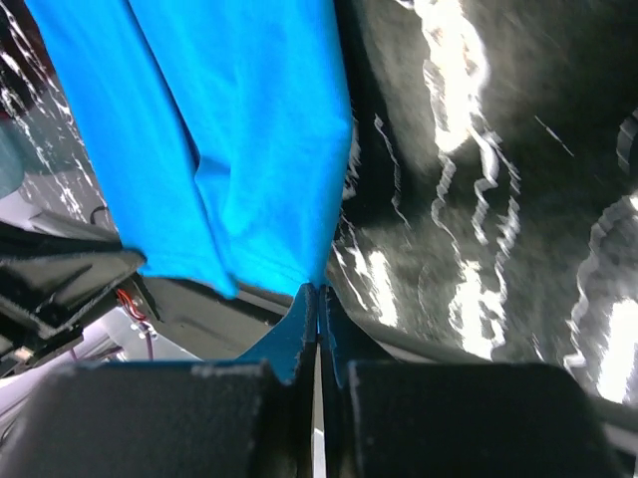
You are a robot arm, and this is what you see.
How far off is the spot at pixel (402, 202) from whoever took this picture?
16.0 cm
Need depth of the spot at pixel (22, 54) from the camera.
31.8 cm
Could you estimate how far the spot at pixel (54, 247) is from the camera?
27.4 cm
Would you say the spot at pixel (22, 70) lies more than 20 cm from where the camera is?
Yes
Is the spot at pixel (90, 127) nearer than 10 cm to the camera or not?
No
